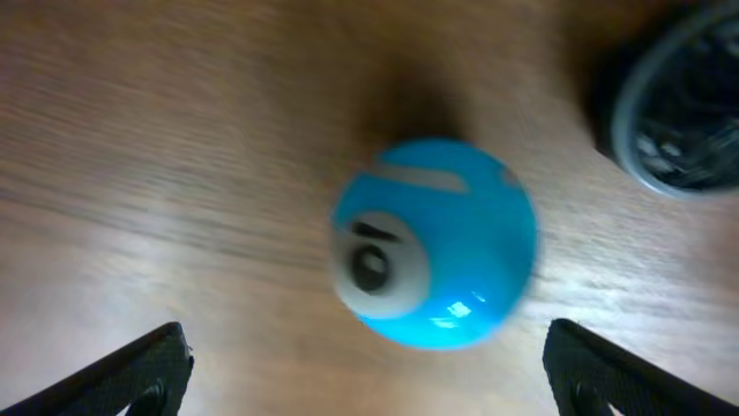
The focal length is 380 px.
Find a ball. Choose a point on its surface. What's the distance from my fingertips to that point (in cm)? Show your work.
Where the fingertips would meet: at (366, 341), depth: about 9.5 cm
Ball: at (434, 238), depth: about 8.6 cm
Ahead = object depth - fingertip depth = 8.6 - 9.5 = -0.9 cm
Right of the fingertips: about 1.6 cm
Down from the fingertips: about -2.7 cm
Straight-line distance = sqrt(ahead^2 + right^2 + down^2) = sqrt((-0.9)^2 + 1.6^2 + (-2.7)^2) = 3.3 cm
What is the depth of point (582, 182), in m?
0.14
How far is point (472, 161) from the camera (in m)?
0.09
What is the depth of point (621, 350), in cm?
7.3
